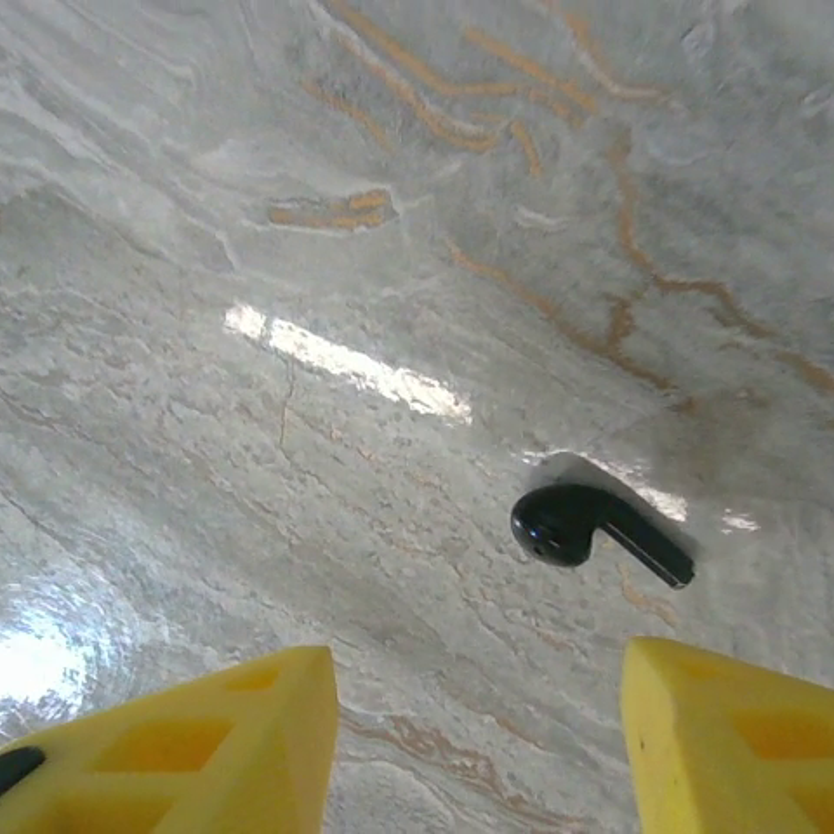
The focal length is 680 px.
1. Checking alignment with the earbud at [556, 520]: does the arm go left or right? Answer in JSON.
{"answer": "right"}
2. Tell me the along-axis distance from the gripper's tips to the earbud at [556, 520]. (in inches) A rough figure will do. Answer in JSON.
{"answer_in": 1}
